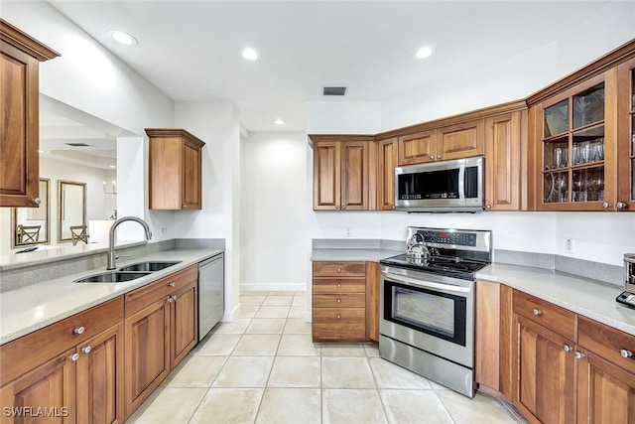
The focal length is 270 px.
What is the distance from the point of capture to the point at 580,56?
2078 millimetres

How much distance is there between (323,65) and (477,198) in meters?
1.89

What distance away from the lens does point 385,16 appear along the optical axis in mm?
1968

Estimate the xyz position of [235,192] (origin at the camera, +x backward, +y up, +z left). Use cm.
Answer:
(-366, 27, 111)

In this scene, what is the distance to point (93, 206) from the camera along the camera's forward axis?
6.86 m

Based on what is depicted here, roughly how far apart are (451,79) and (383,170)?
1.17 meters

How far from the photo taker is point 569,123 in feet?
5.95

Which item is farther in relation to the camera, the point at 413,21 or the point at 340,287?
the point at 340,287

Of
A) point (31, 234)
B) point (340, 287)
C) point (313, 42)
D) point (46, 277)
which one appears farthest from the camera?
point (31, 234)

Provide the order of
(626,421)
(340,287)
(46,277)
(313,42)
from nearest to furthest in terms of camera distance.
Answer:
(626,421) → (46,277) → (313,42) → (340,287)

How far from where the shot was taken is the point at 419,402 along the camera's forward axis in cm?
204

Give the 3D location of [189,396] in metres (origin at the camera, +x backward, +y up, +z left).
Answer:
(-2.10, -1.43, 1.00)

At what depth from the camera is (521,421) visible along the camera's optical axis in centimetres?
187

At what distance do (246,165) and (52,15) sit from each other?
9.86 feet

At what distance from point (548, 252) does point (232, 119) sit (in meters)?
3.64

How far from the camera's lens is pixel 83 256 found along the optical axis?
84.9 inches

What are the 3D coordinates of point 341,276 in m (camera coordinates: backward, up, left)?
(-2.81, -0.67, -0.25)

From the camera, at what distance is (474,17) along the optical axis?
6.49 feet

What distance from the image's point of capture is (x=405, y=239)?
127 inches

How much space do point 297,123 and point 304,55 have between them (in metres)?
1.91

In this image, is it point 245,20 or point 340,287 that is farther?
point 340,287

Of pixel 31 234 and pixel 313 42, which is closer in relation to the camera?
pixel 313 42

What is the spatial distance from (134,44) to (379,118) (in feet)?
8.62
